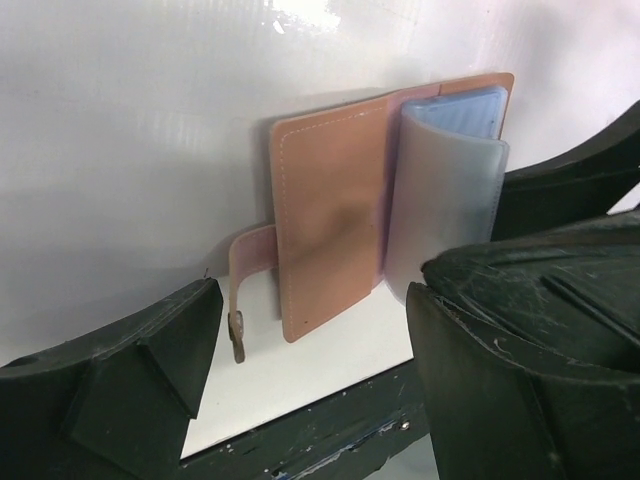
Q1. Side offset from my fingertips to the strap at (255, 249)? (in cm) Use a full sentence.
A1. To be in line with the strap at (255, 249), the fingertips should slide 2.4 cm left.

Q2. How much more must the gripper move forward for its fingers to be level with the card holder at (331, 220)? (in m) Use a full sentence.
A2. The gripper's remaining advance to be level with the card holder at (331, 220) is 0.034 m.

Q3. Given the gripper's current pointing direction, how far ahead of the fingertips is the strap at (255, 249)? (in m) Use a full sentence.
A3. Measured along the approach axis, the fingertips are short of the strap at (255, 249) by 0.016 m.

